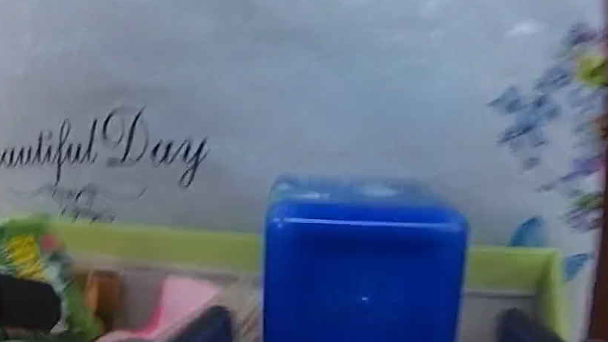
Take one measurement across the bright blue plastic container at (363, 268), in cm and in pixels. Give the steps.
True span ≈ 4.6 cm
Edges: (264, 283), (461, 291)
Span in pixels = √((461 − 264)² + (291 − 283)²) = 197 px
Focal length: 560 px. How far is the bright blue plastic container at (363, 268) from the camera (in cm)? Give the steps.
Depth = focal length × true span / span in pixels = 560 × 4.6 / 197 = 13.1 cm
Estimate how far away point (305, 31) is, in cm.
19.2
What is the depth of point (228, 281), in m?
0.230
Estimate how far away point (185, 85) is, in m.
0.209
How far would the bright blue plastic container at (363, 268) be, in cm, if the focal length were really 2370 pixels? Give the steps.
Depth = focal length × true span / span in pixels = 2370 × 4.6 / 197 = 55.3 cm
